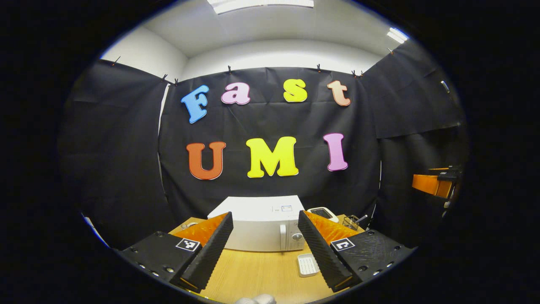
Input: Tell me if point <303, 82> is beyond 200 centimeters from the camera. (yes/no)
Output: no
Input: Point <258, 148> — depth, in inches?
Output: It's 35.4 inches away.
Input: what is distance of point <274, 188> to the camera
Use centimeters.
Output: The camera is 87.1 centimeters from point <274, 188>.
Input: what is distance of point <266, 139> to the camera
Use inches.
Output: I'd say 35.4 inches.
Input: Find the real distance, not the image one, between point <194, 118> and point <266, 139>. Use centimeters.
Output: 58.5 centimeters or so.
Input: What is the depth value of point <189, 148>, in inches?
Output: Looks like 33.8 inches.
